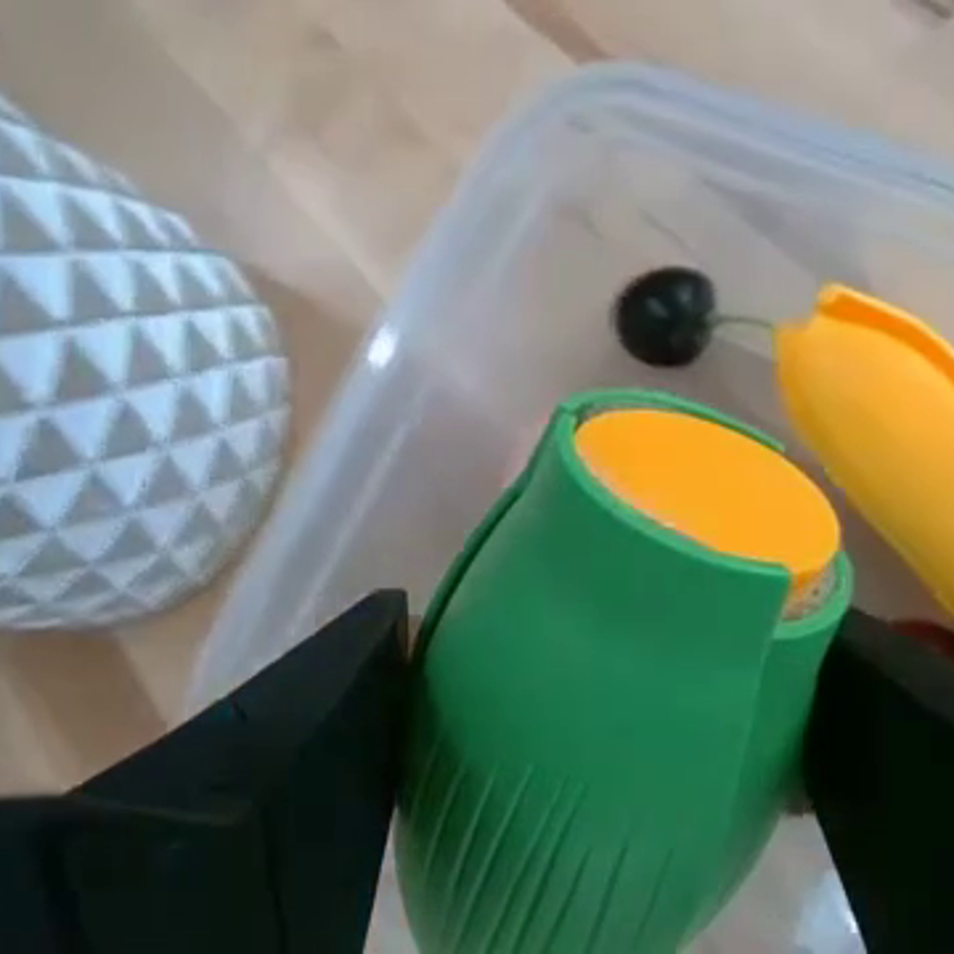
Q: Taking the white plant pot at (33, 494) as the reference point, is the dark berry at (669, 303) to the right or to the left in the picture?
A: right
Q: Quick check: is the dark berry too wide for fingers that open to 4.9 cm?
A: no
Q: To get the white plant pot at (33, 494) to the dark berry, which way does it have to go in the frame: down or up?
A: up
